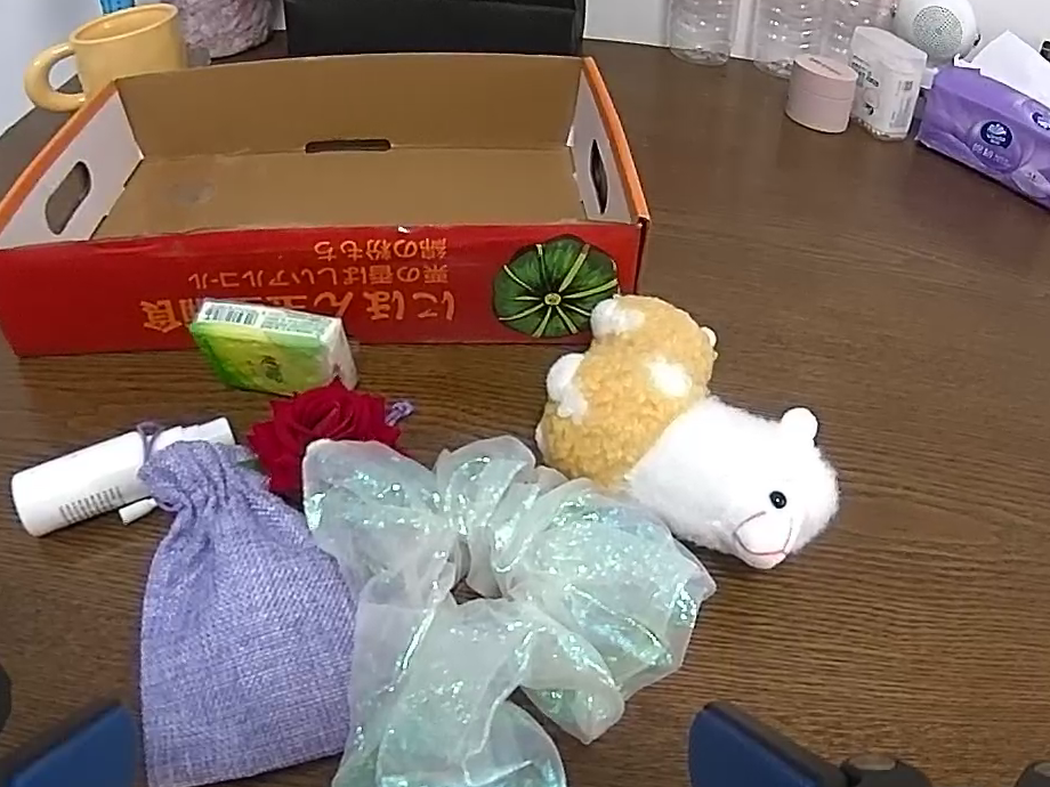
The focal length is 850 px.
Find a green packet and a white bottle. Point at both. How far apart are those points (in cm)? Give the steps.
Green packet: at (274, 358), depth ~ 36.0 cm
White bottle: at (86, 484), depth ~ 33.2 cm
Offset in the image plane ~ 9.3 cm
Depth offset = 36.0 - 33.2 = 2.8 cm
Straight-line distance = sqrt(offset in the image plane**2 + depth offset**2) = sqrt(9.3**2 + 2.8**2) = 9.7 cm
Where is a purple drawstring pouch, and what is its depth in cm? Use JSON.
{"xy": [234, 621], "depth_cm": 28.5}
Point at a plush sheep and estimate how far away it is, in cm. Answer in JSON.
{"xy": [691, 438], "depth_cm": 29.9}
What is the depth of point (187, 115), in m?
0.540
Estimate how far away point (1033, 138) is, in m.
0.492
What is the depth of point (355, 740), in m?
0.247
